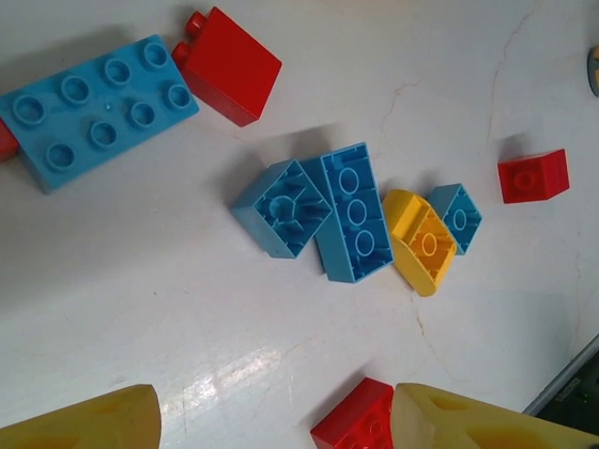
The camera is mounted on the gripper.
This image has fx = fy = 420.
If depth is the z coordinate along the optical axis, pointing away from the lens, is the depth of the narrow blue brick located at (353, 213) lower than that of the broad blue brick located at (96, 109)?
No.
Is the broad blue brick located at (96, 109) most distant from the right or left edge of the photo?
Right.
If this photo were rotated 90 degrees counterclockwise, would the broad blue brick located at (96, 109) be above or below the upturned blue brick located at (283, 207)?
Below.
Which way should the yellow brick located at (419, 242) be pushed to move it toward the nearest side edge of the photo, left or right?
Right.
